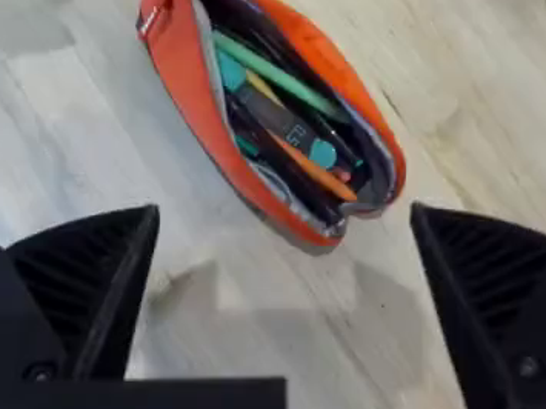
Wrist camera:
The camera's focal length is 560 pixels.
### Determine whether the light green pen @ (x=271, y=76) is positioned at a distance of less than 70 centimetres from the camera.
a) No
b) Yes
b

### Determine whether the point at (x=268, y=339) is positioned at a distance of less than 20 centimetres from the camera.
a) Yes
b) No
b

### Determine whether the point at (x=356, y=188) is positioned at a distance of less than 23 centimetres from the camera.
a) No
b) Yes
a

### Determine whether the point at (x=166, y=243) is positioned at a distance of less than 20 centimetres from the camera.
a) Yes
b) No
b

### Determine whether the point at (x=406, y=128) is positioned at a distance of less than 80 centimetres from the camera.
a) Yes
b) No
a

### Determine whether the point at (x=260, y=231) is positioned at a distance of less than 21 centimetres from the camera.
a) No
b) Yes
a

